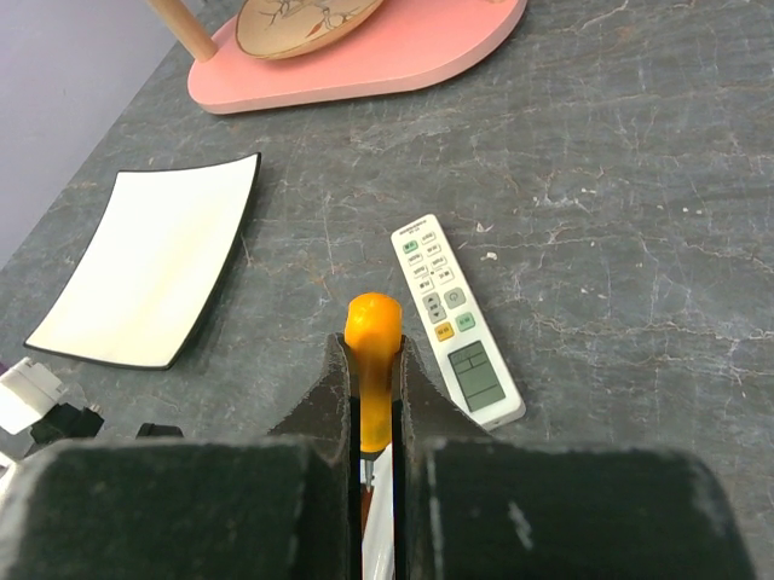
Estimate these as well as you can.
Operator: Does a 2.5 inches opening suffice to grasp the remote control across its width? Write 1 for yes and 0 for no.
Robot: 1
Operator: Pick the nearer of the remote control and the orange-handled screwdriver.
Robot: the orange-handled screwdriver
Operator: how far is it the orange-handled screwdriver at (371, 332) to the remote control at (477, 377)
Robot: around 6.1 inches
